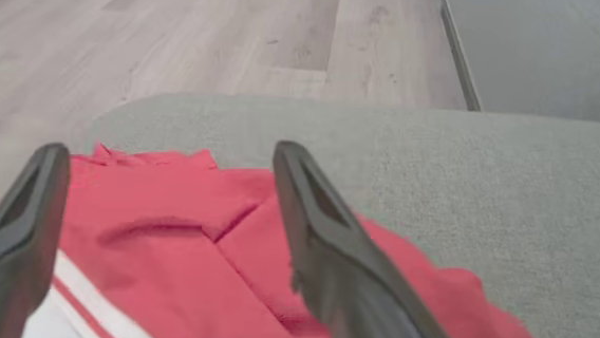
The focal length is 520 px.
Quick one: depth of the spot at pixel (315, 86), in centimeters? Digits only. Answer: 118.1
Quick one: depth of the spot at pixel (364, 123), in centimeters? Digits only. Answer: 37.6
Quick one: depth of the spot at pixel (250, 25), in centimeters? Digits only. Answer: 145.0
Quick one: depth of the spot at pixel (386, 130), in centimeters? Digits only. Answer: 36.8
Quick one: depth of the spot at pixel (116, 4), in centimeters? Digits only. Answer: 155.2
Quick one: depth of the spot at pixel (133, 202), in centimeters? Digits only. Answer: 22.2
